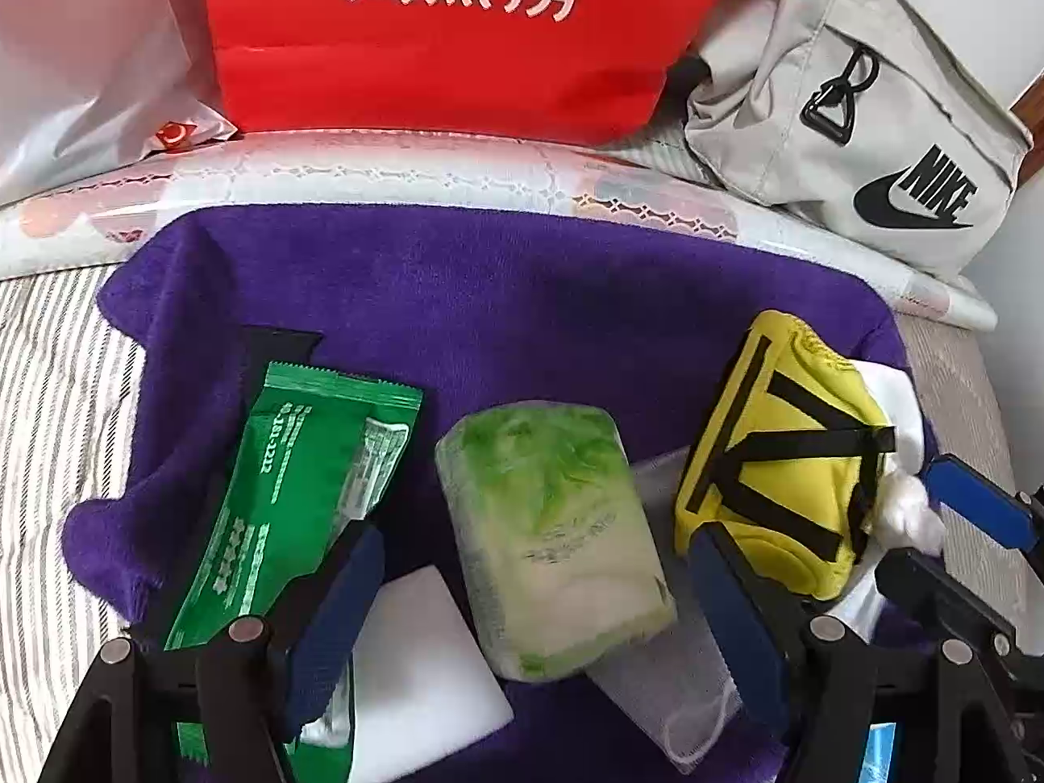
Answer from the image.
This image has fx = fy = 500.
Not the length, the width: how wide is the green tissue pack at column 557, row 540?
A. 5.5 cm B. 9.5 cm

A.

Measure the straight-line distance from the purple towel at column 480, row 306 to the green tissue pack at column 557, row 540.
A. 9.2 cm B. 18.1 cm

A.

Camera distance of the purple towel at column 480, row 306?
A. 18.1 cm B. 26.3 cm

A.

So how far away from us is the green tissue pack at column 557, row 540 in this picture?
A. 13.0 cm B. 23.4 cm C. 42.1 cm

A.

